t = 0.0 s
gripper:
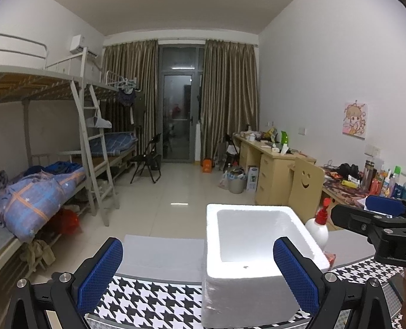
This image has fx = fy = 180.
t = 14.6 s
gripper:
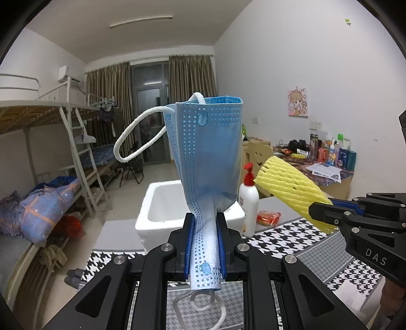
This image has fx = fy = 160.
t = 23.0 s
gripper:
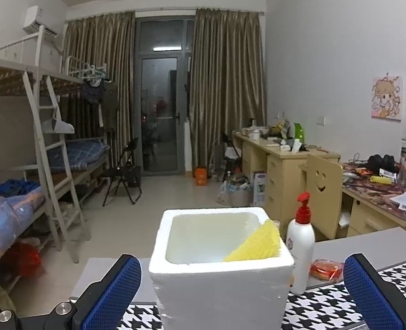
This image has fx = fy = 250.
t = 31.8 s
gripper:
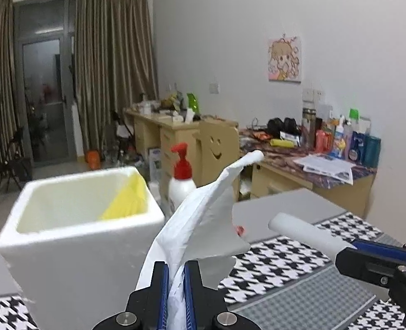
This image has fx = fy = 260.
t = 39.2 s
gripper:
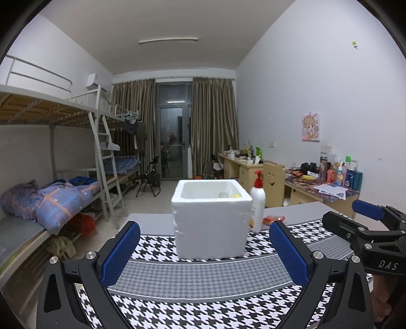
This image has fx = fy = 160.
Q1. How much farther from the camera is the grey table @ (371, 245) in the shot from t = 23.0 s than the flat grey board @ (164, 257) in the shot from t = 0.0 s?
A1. 0.13 m.

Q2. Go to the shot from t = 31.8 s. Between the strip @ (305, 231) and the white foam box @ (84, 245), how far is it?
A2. 0.19 m.

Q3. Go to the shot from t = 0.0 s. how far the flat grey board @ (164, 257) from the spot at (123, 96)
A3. 2.66 m.

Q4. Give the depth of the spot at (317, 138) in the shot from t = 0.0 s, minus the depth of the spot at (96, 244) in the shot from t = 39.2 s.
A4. 0.49 m.

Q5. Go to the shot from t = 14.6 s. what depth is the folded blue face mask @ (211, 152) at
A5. 0.08 m.

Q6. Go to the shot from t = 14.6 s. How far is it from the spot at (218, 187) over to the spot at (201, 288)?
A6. 0.07 m.

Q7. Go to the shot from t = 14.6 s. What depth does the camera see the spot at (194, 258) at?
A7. 0.08 m.

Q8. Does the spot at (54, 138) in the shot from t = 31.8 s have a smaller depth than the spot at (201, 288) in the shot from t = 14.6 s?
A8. No.

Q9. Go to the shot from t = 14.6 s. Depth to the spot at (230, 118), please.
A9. 0.07 m.

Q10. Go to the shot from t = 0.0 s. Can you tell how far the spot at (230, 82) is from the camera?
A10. 3.42 m.

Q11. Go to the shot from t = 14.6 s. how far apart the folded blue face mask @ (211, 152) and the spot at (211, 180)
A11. 0.02 m.

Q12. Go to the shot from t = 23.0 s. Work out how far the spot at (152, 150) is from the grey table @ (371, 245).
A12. 3.71 m.

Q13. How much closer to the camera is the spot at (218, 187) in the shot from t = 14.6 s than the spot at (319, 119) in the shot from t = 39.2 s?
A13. 1.10 m.

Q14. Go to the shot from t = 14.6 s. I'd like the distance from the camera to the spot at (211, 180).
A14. 0.10 m.

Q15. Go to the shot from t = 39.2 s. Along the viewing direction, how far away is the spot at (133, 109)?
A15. 3.40 m.

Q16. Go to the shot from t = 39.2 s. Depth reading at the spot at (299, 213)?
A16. 0.56 m.

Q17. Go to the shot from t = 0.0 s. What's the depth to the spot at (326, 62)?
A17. 1.41 m.

